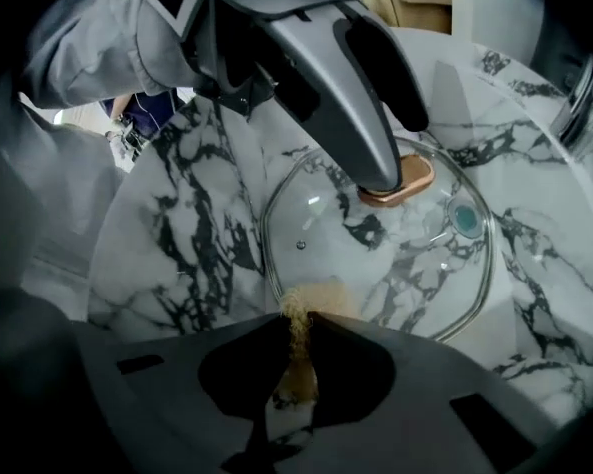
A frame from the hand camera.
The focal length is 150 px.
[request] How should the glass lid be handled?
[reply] Gently, holding it by its handle.
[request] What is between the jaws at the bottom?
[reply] It is a yellowish, rough-textured item that looks like a scrubber.
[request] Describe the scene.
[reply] A clear glass lid with a copper-coloured handle rests on a round, black-and-white marbled surface. A grey gripper reaches in from the top near the handle. At the bottom, dark gripper jaws hold a yellowish, fibrous item against the lid.
[request] Assess if the spot at pixel [192, 310] is at a larger distance from the camera than the spot at pixel [301, 259]. (yes/no)
[reply] no
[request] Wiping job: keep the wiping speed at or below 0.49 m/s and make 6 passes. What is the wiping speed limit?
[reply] 0.49 m/s
